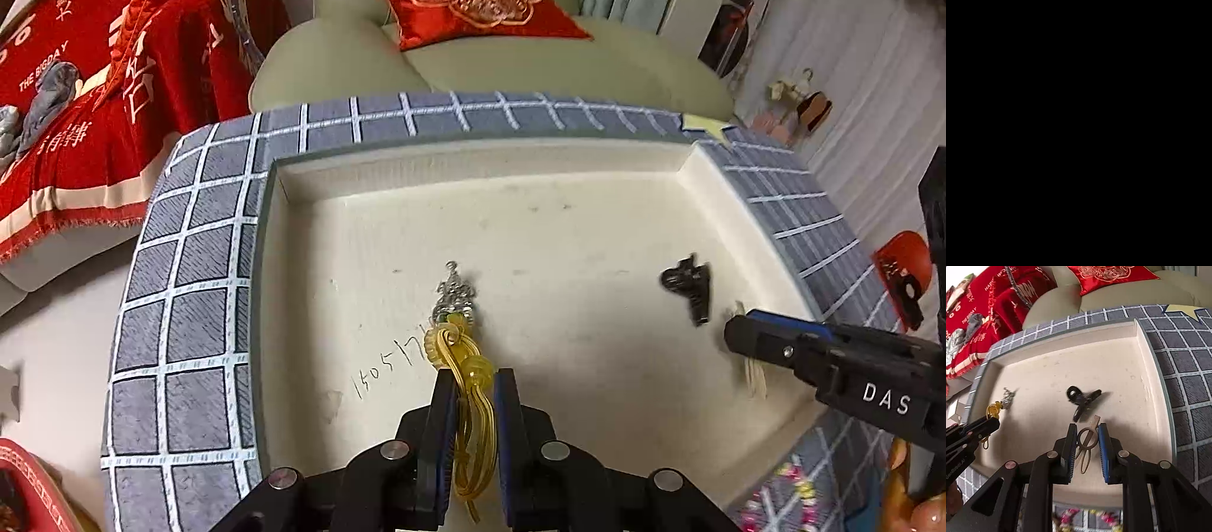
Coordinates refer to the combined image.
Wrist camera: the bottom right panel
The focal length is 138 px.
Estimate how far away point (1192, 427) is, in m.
0.113
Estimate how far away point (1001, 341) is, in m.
0.319
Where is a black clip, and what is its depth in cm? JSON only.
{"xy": [1081, 400], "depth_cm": 14.5}
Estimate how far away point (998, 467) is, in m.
0.153
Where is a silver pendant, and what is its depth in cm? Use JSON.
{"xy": [1009, 396], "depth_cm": 19.6}
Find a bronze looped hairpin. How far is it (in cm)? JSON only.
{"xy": [1086, 442], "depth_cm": 12.5}
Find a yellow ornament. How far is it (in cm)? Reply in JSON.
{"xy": [992, 411], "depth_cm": 17.0}
